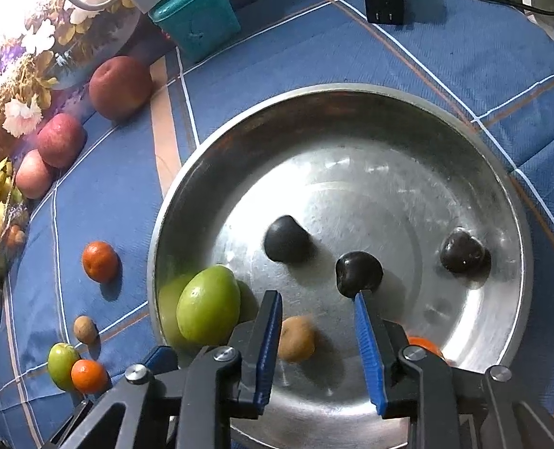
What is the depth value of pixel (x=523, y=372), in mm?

115 mm

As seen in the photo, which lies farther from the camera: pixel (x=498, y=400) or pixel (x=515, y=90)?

Pixel (x=515, y=90)

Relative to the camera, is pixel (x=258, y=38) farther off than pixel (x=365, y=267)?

Yep

